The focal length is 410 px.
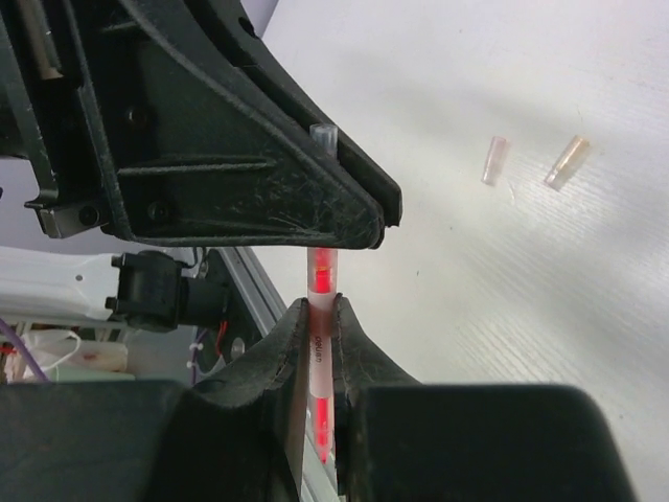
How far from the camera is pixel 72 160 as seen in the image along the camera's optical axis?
0.408 feet

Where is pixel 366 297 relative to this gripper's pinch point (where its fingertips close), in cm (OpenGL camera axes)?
(3.2, -1.9, -21.6)

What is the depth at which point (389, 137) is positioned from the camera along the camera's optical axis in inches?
15.02

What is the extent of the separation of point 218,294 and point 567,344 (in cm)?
40.2

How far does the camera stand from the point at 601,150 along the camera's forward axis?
24.3cm

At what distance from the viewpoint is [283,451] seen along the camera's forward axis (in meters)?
0.06

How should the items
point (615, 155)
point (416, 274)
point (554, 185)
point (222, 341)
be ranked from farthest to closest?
point (222, 341), point (416, 274), point (554, 185), point (615, 155)

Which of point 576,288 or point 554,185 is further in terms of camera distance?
point 554,185

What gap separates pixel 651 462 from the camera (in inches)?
7.86

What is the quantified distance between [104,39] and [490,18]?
30.7cm

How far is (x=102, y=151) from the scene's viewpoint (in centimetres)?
12.0

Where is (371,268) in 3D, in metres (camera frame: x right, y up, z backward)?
(0.031, -0.013, -0.368)

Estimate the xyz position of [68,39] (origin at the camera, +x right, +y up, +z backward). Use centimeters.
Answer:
(-7.1, 5.7, -10.8)

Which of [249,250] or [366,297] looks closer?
[366,297]

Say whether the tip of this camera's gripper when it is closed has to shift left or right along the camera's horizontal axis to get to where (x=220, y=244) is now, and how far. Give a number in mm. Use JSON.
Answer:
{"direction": "left", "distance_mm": 31}

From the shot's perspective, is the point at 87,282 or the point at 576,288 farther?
the point at 87,282

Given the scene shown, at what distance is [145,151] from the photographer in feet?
0.41

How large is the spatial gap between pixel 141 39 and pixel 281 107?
1.64 inches

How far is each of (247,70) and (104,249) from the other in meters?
0.72

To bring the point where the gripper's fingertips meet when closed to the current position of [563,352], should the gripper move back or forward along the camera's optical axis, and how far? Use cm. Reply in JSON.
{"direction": "forward", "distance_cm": 8.9}

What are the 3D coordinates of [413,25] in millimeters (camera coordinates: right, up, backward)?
(72, 215, -386)

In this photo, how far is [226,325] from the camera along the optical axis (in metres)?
0.52

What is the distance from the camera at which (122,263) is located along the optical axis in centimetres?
44.6

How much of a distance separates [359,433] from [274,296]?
1.461 ft

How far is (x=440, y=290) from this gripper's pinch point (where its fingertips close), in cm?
18.1

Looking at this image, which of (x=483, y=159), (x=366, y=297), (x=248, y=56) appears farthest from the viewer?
(x=366, y=297)

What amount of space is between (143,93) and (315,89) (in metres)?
0.40
